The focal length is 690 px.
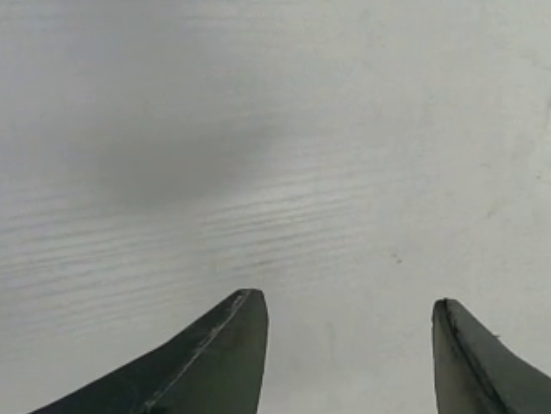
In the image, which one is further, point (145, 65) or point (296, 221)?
point (296, 221)

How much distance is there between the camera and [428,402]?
26.3cm

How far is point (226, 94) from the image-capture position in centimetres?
21.2

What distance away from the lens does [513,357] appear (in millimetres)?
100

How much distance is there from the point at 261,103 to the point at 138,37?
0.04 metres

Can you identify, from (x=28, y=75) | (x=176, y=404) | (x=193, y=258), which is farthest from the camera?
(x=193, y=258)

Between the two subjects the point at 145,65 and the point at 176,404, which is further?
the point at 145,65

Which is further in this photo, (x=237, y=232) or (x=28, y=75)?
(x=237, y=232)

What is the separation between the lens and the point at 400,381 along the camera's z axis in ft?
0.84

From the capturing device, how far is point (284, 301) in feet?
0.78

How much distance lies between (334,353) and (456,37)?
11.8 centimetres

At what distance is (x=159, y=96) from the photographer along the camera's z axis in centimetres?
20.8

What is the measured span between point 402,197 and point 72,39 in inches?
4.46

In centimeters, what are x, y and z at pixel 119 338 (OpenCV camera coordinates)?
(-5.0, 4.3, 22.9)

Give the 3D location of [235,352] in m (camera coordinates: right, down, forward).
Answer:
(-0.007, 0.026, 0.125)

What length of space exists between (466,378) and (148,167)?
14.0 cm

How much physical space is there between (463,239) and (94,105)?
13.1 centimetres

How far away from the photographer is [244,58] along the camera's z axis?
21.0cm

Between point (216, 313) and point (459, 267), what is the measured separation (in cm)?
13.9

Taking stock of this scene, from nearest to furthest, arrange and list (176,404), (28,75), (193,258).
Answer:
(176,404) → (28,75) → (193,258)

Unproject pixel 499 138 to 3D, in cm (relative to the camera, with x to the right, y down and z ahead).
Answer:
(7.9, -2.4, 23.4)

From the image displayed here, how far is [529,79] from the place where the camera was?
22.9cm

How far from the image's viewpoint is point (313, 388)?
25.0cm
